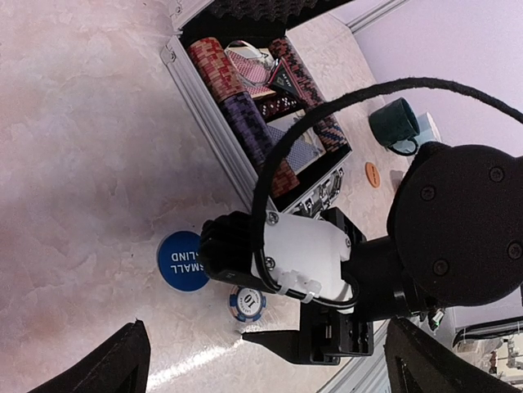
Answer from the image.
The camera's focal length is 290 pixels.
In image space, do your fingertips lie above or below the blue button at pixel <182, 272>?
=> below
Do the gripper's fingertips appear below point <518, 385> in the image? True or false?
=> false
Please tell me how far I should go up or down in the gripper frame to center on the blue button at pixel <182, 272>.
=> down by 6.0cm
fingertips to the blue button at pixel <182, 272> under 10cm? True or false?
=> false
